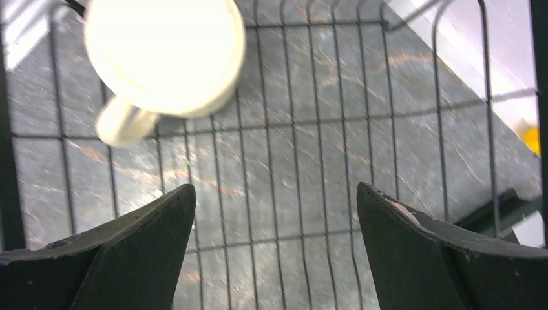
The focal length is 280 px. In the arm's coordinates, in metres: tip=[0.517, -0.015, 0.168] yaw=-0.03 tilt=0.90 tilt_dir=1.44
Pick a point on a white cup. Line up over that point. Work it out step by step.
White cup: pixel (166, 44)
Going straight down, the gripper lands at: (257, 174)
Error right in the picture ≈ -0.066 m
Error up in the picture ≈ 0.092 m
Picture right, in the arm's axes = (cos(yaw), sin(yaw)) = (cos(-0.03), sin(-0.03)) = (1.000, -0.030)
Picture up, in the arm's axes = (-sin(yaw), cos(yaw)) = (0.030, 1.000)
Move = error right × picture right + error up × picture up = -0.066 × (1.000, -0.030) + 0.092 × (0.030, 1.000) = (-0.063, 0.094) m
Goal = tip + move = (0.517, -0.015) + (-0.063, 0.094) = (0.454, 0.079) m
Distance to move = √((-0.063)² + 0.094²) = 0.113 m
Lined up before the move (within 0.02 m)? 0.113 ≥ 0.02, so no
